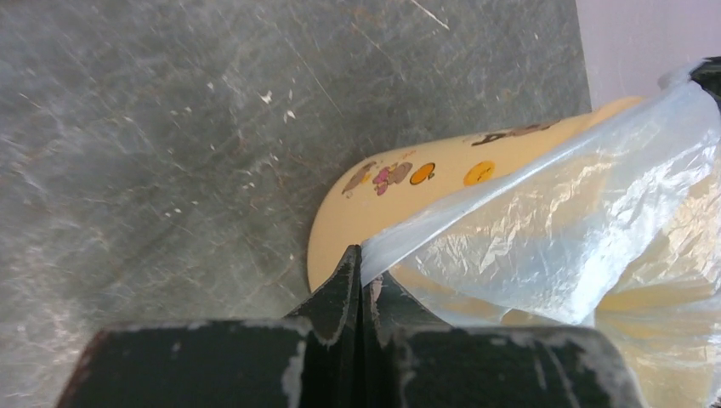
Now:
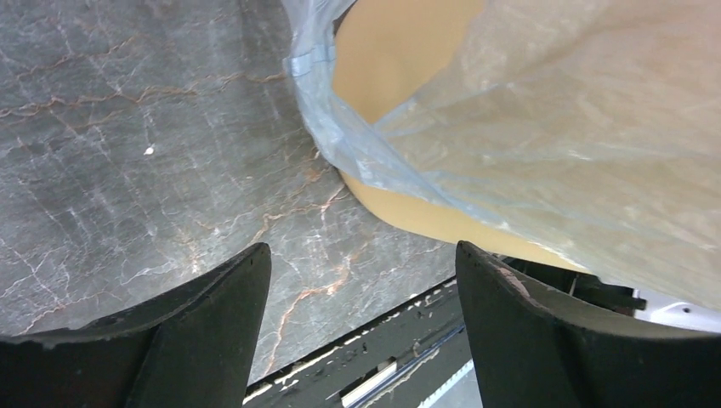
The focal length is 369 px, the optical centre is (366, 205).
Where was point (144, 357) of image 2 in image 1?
on the gripper
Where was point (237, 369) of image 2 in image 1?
on the gripper
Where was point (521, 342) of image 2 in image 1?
on the gripper
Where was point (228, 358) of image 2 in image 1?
on the gripper
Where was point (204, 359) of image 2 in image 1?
on the gripper
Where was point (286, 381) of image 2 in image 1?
out of view
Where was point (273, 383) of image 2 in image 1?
out of view
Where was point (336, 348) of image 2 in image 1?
out of view
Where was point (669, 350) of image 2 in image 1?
on the gripper
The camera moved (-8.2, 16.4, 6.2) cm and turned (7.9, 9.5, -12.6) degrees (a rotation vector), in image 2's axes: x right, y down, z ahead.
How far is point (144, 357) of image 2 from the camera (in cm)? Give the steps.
Match in image 1: it moves with the camera, so can't triangulate
Depth ≈ 6.4 cm
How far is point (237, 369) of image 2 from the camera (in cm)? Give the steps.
Match in image 1: it moves with the camera, so can't triangulate
Depth ≈ 11.0 cm
